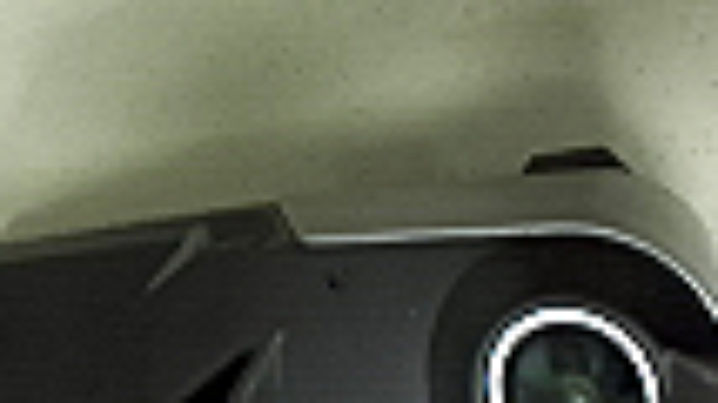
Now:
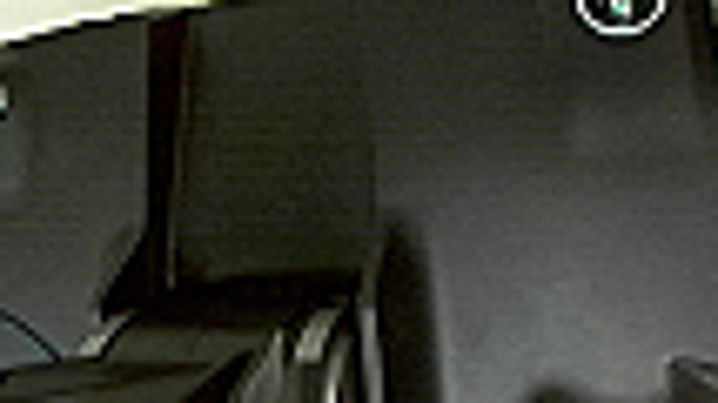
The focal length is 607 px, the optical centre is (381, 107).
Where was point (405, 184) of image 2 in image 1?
out of view
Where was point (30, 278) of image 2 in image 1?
out of view
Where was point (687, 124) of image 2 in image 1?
out of view
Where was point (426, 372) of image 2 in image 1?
out of view
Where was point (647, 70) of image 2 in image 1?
out of view
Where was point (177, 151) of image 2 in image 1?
out of view
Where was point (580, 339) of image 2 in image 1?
out of view
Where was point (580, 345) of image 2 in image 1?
out of view
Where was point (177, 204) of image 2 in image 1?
out of view
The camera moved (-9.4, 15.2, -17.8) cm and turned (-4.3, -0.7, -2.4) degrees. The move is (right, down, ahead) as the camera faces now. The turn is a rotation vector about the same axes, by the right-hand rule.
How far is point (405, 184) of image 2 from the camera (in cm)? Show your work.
Same point in image 1: out of view, so can't triangulate
Estimated depth ≈ 40.7 cm
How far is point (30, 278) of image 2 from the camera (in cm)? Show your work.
Same point in image 1: out of view, so can't triangulate
Estimated depth ≈ 50.4 cm
